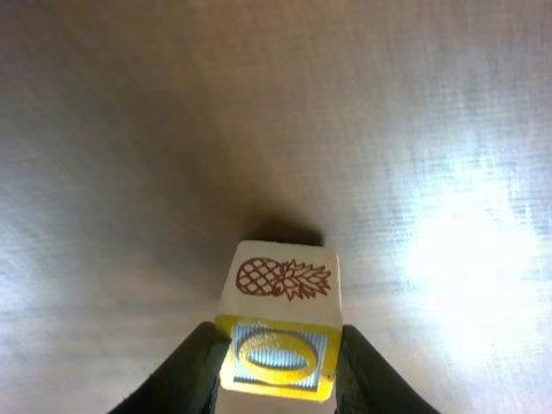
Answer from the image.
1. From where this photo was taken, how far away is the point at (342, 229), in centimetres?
11.4 cm
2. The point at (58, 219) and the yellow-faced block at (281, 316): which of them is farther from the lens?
the point at (58, 219)
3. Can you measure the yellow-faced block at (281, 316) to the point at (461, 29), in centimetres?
7.8 cm
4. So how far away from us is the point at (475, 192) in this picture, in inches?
4.3 in
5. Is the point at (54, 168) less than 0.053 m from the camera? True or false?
false
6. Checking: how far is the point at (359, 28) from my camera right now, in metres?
0.084 m
